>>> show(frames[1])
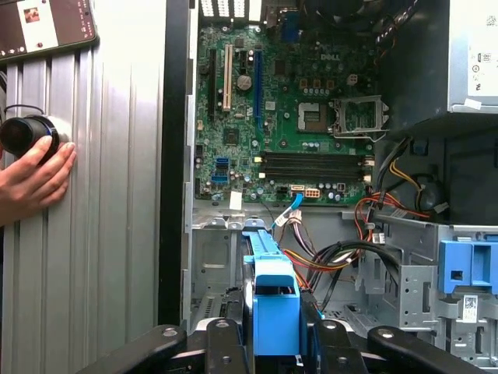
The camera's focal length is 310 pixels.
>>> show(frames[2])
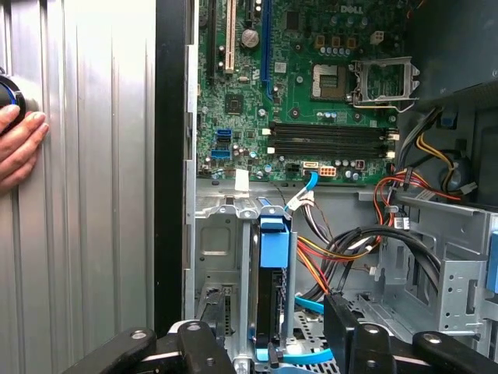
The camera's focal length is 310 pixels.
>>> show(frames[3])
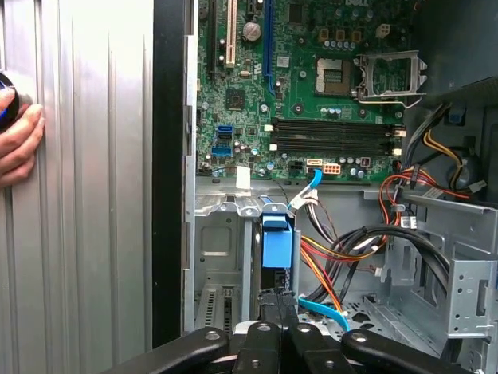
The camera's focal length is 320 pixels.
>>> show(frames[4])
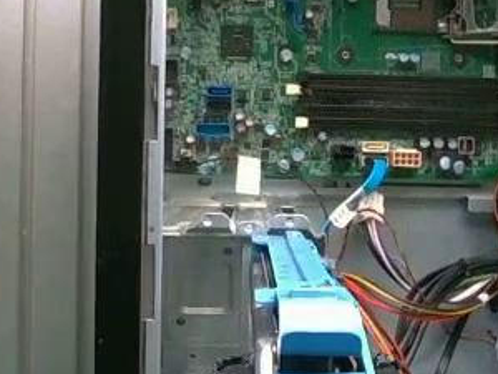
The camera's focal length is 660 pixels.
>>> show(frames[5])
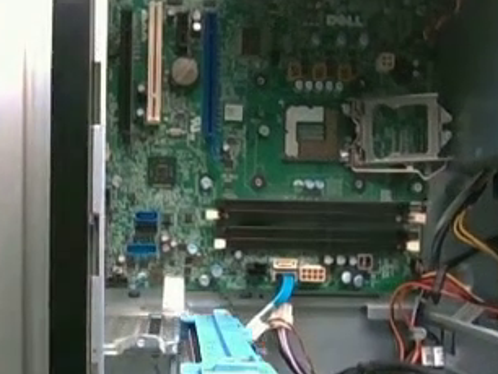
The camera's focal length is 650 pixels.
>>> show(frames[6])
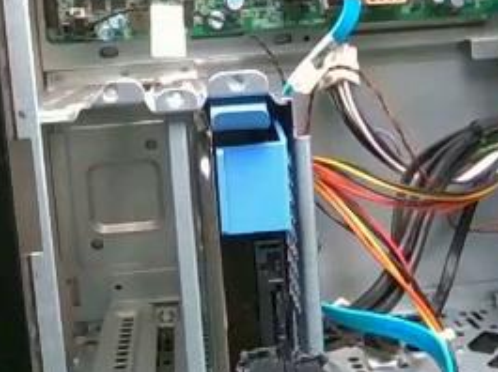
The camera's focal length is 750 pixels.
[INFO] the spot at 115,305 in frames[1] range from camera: 429 mm
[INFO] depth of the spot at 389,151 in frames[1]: 433 mm
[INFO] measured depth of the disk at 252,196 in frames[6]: 220 mm
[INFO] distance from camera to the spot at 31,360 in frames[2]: 379 mm
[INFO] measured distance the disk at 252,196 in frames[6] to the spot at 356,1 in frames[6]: 139 mm
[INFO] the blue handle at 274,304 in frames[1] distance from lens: 136 mm
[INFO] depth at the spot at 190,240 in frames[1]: 271 mm
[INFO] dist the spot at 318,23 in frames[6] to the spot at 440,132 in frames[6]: 87 mm
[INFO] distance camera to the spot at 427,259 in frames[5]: 491 mm
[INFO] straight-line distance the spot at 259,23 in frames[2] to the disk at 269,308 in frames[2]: 302 mm
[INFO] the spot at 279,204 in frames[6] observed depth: 221 mm
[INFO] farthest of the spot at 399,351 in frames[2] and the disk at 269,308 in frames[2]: the disk at 269,308 in frames[2]
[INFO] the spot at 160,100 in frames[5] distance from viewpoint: 465 mm
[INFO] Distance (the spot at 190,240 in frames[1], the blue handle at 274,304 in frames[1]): 149 mm
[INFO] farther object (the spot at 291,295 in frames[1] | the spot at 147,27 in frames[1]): the spot at 147,27 in frames[1]
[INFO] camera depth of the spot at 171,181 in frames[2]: 204 mm
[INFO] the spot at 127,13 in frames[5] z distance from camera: 472 mm
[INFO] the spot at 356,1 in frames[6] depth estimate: 320 mm
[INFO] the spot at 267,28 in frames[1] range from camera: 411 mm
